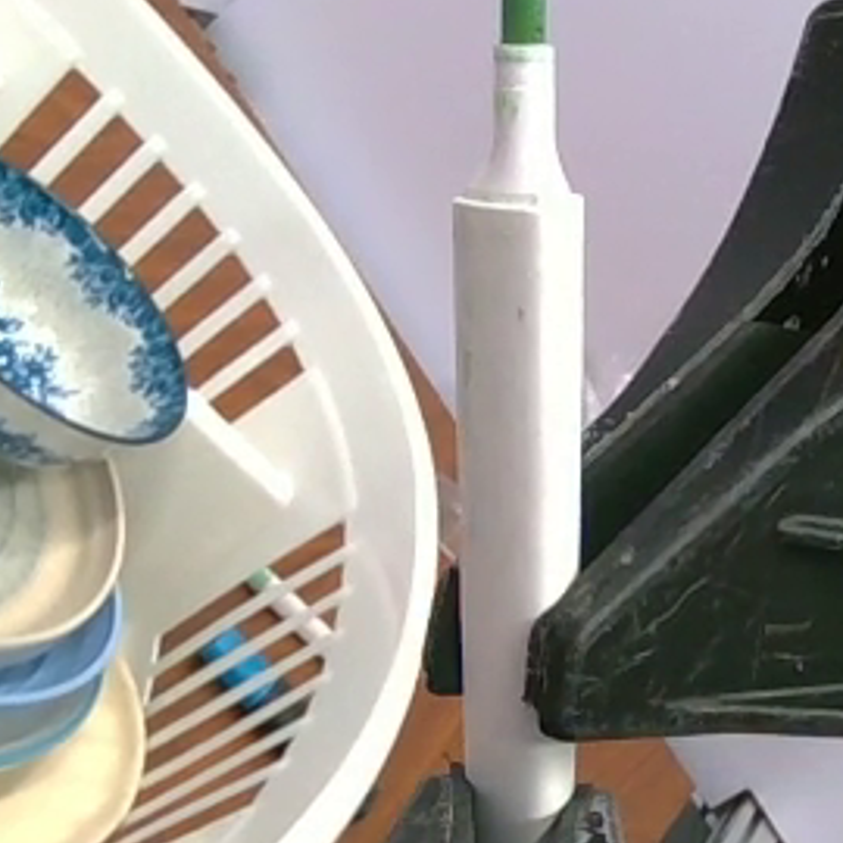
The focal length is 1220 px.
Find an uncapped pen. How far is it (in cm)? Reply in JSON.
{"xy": [519, 376], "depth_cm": 11.5}
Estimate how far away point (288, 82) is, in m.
0.949
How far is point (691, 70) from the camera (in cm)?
84.3
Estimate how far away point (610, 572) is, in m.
0.128
